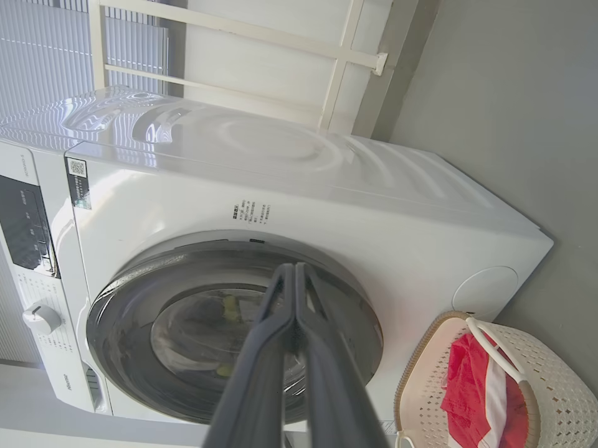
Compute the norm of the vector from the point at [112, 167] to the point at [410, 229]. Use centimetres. about 36.7 cm
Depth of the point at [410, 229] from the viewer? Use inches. about 15.5 in
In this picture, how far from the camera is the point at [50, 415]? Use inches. about 53.6 in
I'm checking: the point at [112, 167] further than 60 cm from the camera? no
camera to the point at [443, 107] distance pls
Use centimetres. about 77.1 cm
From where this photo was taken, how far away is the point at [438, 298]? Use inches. about 18.4 in
